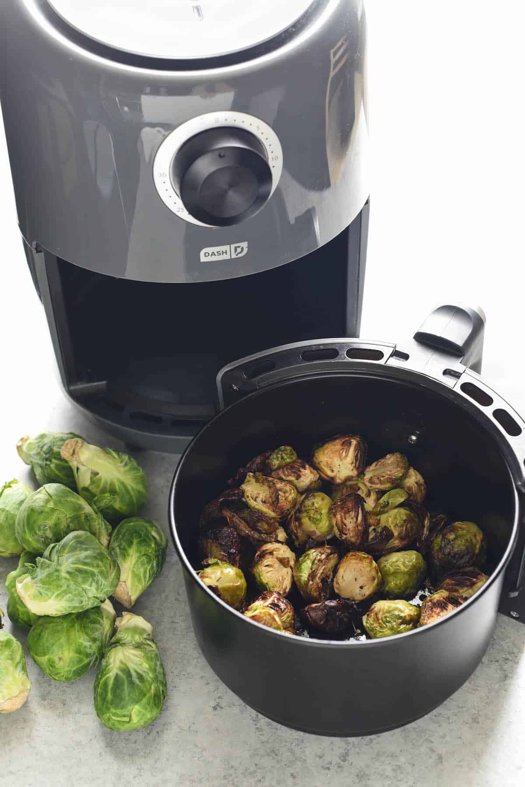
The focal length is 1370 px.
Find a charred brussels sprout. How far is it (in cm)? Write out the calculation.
Position in the image: (458, 547)
Edges: (431, 560), (483, 536)
Size in pixels = sqrt((483 - 431)^2 + (560 - 536)^2) = 57 px
Actual size: about 2.7 cm
Distance from the camera = focal length * actual size / size in pixels = 1370 * 2.7 / 57 = 64.9 cm
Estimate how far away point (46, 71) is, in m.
0.592
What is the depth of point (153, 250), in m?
0.620
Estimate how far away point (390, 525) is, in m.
0.667
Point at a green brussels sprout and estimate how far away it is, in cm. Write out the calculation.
Position in the image: (131, 677)
Edges: (124, 730), (135, 615)
Size in pixels = sqrt((135 - 124)^2 + (730 - 615)^2) = 116 px
Actual size: about 5.3 cm
Distance from the camera = focal length * actual size / size in pixels = 1370 * 5.3 / 116 = 62.6 cm
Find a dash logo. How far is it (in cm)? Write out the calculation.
Position in the image: (224, 252)
Edges: (201, 256), (247, 248)
Size in pixels = sqrt((247 - 201)^2 + (256 - 248)^2) = 47 px
Actual size: about 2.1 cm
Distance from the camera = focal length * actual size / size in pixels = 1370 * 2.1 / 47 = 61.2 cm
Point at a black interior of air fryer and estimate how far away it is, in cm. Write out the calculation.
Position in the image: (382, 427)
Edges: (197, 437), (502, 455)
Size in pixels = sqrt((502 - 197)^2 + (455 - 437)^2) = 306 px
Actual size: about 15.1 cm
Distance from the camera = focal length * actual size / size in pixels = 1370 * 15.1 / 306 = 67.6 cm
